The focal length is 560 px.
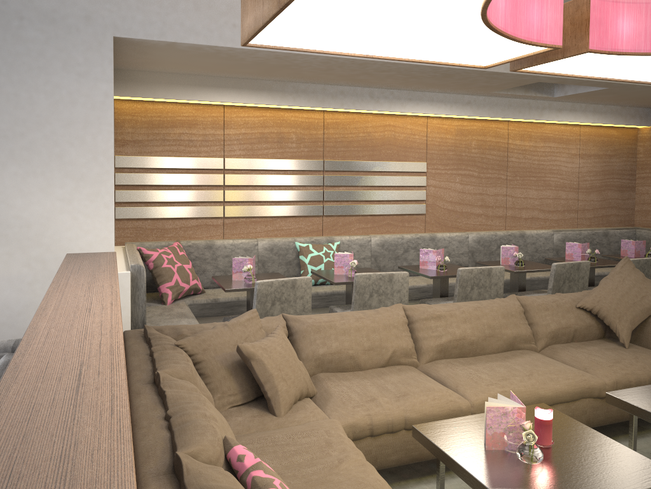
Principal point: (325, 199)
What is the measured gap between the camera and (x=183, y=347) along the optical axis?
7.94ft

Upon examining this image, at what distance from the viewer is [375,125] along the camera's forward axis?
5262 mm

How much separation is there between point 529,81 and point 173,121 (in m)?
2.93

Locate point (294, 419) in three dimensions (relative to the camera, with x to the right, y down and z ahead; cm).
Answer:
(-13, 90, 232)

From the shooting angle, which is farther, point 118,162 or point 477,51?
point 118,162

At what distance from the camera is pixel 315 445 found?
208cm

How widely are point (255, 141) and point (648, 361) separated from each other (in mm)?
3273

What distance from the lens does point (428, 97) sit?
17.2 ft

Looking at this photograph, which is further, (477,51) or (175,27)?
(175,27)

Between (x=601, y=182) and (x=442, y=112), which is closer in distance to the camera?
(x=442, y=112)

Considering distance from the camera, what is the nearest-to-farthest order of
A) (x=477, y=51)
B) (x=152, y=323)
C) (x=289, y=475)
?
(x=289, y=475) → (x=477, y=51) → (x=152, y=323)

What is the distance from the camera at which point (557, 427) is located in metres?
2.22

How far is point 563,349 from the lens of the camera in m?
3.26

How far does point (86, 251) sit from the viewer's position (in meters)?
3.22

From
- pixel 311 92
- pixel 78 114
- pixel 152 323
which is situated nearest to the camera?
pixel 78 114

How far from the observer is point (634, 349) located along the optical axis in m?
3.26

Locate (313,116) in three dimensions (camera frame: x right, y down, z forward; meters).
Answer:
(-0.11, -0.75, 5.04)

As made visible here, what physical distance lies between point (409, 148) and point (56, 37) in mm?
3262

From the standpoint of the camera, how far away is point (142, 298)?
3.37m

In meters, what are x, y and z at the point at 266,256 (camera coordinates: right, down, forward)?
(-0.50, 0.47, 4.76)

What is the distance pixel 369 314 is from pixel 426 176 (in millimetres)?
2705

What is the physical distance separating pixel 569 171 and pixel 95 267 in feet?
17.3

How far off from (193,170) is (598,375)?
328 centimetres
